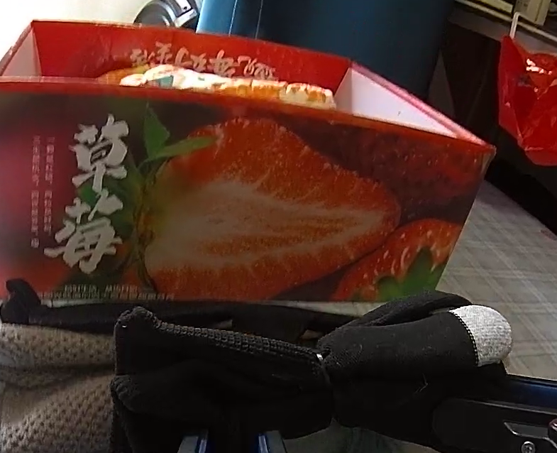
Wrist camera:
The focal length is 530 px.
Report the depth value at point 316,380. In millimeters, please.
Estimated at 161 mm.

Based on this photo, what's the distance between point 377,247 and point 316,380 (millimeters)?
That's roughly 190 mm.

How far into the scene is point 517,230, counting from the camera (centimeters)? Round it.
Looks like 59 cm.

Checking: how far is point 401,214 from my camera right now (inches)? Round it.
Looks like 13 in.

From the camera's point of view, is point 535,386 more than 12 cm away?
Yes

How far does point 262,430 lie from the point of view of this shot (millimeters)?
149 mm or so.

